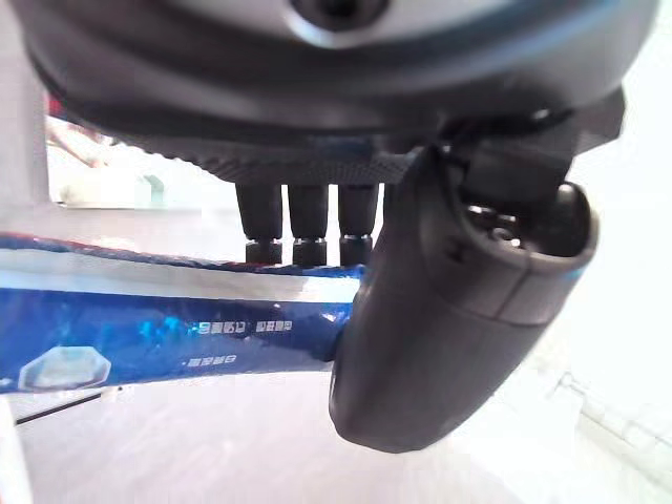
Does the camera see point <270, 369> at a greater distance than point <420, 337>? Answer yes or no.
=> Yes
dist point <43, 319> to point <407, 444>? I need it in m. No need to be exact. Number only.
=> 0.09
Now find how far point <270, 369> is from point <484, 36>. I need it in m. No need to be exact. Number only.
=> 0.10
What's the spatial distance between point <420, 337> and point <375, 306>? I need it in m. No need to be exact. Number only.
=> 0.01
Point <407, 444> or point <484, 36>, which one's closer?
=> point <484, 36>
depth of point <77, 260>
I need it in m. No need to be exact. Number only.
=> 0.08
What depth does the camera see point <43, 319> at? I need it in m. No need to be exact. Number only.
=> 0.07
